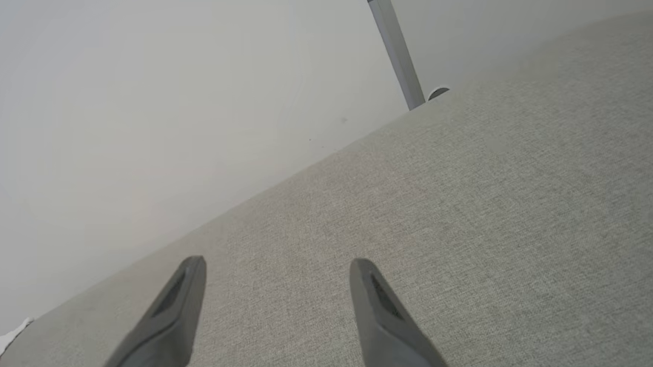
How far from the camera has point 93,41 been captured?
0.490m

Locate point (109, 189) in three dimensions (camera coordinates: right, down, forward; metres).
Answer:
(-0.392, 0.010, 0.606)

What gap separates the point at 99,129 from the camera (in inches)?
21.74

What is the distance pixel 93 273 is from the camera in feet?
2.245

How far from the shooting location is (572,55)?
36.4 cm

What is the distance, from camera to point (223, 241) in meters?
0.363

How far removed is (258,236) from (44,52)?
1.473ft

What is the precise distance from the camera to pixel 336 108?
0.612 m

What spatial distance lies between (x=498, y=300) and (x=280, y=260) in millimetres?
157

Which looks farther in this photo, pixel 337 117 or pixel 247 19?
pixel 337 117

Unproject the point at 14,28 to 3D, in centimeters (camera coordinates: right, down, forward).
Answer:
(-44.1, -22.4, 45.7)

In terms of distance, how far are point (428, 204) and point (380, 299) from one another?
186mm

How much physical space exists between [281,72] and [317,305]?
421 millimetres

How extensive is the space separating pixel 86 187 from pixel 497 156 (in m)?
0.634

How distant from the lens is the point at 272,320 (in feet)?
0.793

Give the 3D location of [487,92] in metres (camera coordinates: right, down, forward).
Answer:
(0.151, -0.087, 0.375)

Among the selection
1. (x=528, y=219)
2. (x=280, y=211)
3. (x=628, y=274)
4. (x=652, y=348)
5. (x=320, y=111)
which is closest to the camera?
(x=652, y=348)

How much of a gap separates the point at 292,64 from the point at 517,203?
0.414m

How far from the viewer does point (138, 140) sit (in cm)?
57.3

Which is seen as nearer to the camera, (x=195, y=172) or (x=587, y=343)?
(x=587, y=343)

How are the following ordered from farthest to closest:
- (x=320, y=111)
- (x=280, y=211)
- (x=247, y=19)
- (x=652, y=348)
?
(x=320, y=111)
(x=247, y=19)
(x=280, y=211)
(x=652, y=348)

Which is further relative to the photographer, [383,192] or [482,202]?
[383,192]

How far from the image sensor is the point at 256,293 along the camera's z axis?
270 millimetres
